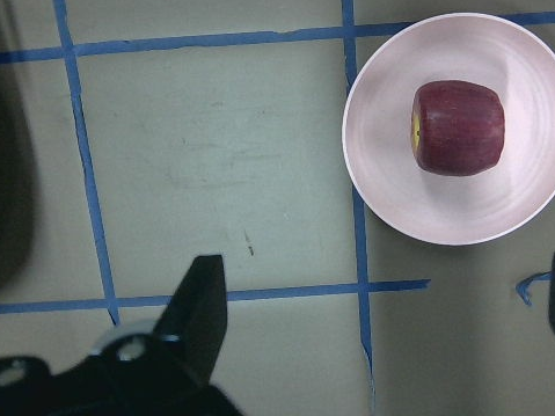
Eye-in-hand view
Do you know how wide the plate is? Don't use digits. eight inches
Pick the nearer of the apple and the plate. the apple
